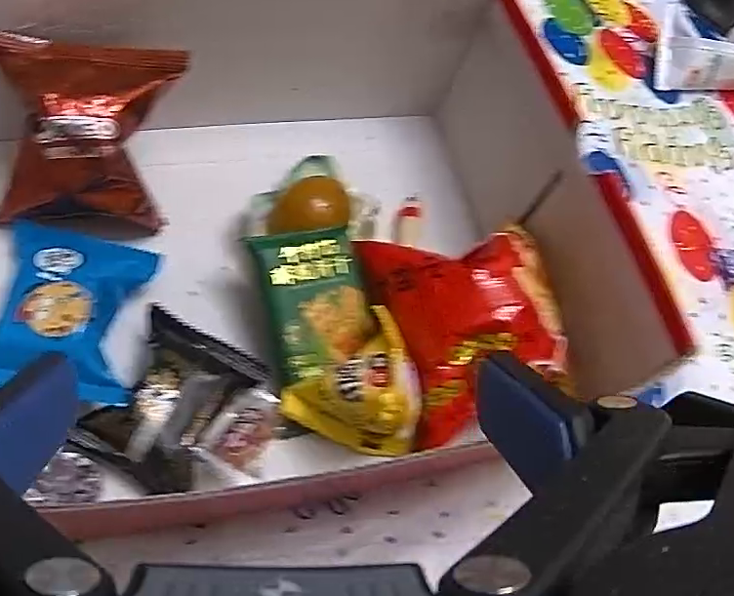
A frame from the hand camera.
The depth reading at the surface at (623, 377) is 30.7 cm.
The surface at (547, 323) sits 30.9 cm from the camera.
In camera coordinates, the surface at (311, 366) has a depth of 31.2 cm.
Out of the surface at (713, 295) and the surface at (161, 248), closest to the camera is the surface at (161, 248).
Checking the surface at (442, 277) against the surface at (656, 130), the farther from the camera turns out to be the surface at (656, 130).
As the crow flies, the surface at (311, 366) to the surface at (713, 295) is 28.0 cm.
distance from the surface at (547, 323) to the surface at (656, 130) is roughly 26.6 cm
